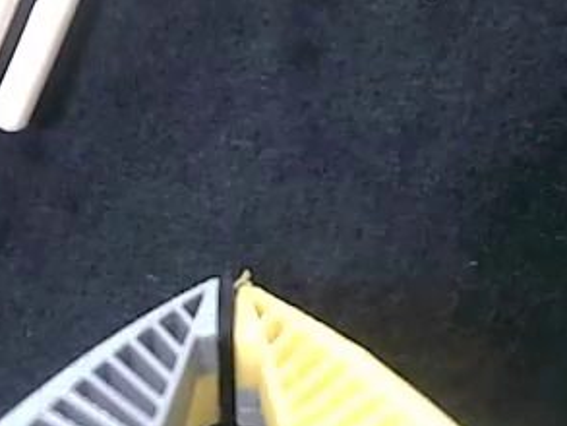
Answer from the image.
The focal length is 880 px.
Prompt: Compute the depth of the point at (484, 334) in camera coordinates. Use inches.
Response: Estimated at 6 in.

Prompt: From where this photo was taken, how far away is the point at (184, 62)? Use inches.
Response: That's 6 in.

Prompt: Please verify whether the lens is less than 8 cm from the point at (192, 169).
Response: no

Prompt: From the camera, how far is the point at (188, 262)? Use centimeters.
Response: That's 15 cm.

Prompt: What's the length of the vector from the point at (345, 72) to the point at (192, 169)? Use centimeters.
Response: Looks like 3 cm.

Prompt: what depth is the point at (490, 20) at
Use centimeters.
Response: Estimated at 15 cm.

